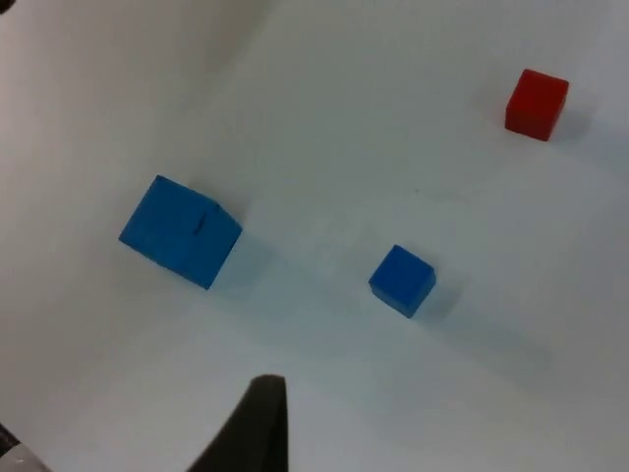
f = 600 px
Q1. open gripper how much for the red cube near 536,102?
A1. 32 millimetres

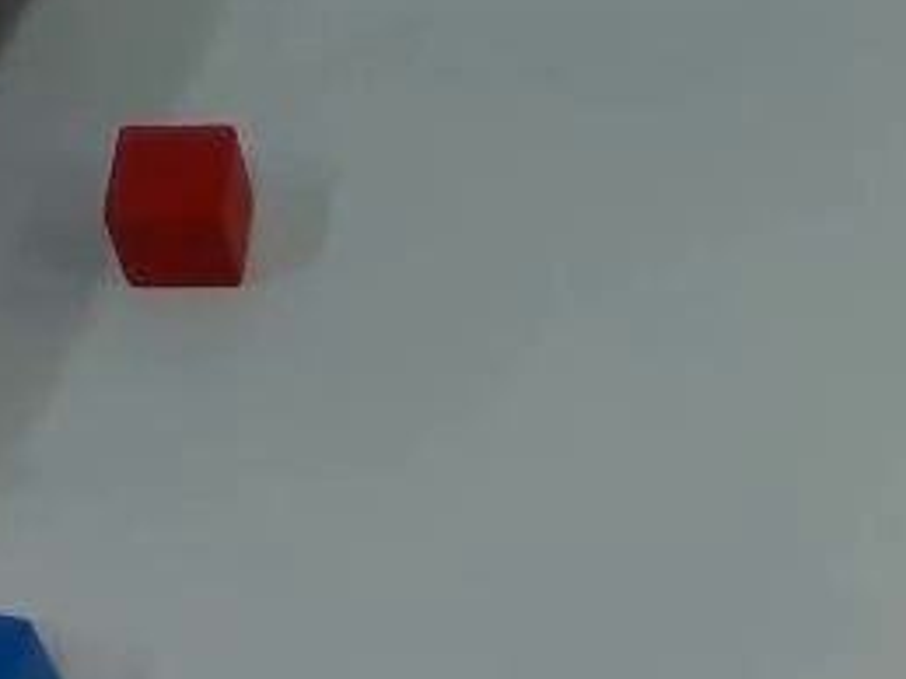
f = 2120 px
Q2. open gripper how much for the small red cube?
A2. 37 millimetres

